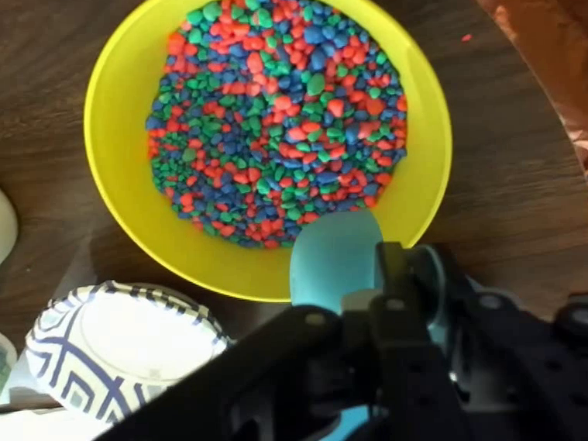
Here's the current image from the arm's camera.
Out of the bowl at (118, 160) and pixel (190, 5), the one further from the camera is the bowl at (118, 160).
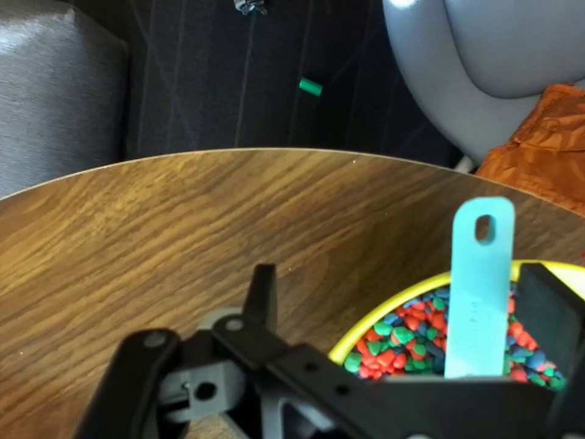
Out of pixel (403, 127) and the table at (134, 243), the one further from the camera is pixel (403, 127).
